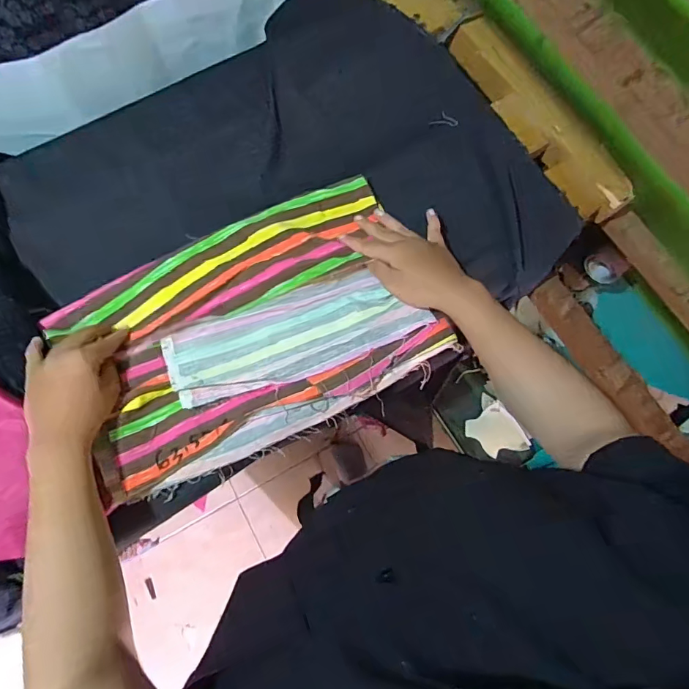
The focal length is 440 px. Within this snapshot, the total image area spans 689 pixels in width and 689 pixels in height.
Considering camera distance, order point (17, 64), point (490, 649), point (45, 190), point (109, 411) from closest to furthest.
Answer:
1. point (490, 649)
2. point (109, 411)
3. point (45, 190)
4. point (17, 64)

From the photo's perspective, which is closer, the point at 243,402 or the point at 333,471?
the point at 243,402

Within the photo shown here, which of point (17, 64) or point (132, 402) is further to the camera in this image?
point (17, 64)

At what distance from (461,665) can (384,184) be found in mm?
521

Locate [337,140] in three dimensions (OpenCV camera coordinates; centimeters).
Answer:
(-0.9, -27.6, 60.4)

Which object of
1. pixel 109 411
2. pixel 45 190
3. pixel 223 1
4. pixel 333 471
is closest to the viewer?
pixel 109 411

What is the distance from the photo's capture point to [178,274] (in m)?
0.491

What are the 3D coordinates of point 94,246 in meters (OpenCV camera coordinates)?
(-0.311, -0.122, 0.548)

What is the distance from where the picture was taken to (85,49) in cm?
64.8

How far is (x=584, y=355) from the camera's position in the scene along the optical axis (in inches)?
21.15

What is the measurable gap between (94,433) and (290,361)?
19.9cm

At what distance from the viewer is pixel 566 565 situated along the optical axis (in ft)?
0.820

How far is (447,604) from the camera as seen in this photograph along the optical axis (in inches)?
9.92

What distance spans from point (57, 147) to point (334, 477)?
3.451 feet

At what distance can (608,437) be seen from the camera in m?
0.384

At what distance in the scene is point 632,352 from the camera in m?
0.812

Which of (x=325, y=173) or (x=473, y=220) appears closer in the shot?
(x=473, y=220)

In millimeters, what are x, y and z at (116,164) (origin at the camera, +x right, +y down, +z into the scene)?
(-280, -221, 544)

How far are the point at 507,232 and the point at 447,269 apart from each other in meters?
0.120

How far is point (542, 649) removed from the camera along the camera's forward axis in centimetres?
20.1

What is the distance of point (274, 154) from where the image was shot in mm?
585

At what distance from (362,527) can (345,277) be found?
27.7 cm

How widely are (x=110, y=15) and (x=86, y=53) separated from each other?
6.4 centimetres
